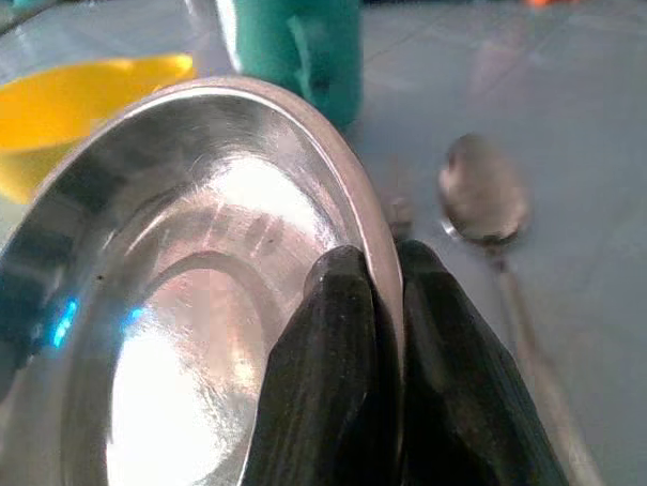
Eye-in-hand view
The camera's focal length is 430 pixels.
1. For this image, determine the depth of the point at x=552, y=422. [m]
0.135 meters
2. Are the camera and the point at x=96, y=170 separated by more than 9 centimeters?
yes
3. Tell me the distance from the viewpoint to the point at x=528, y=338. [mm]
158 millimeters
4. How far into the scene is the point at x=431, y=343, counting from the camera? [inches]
2.5 inches
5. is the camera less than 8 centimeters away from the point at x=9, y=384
no
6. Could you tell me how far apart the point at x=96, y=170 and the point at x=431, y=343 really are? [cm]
13.6 centimeters
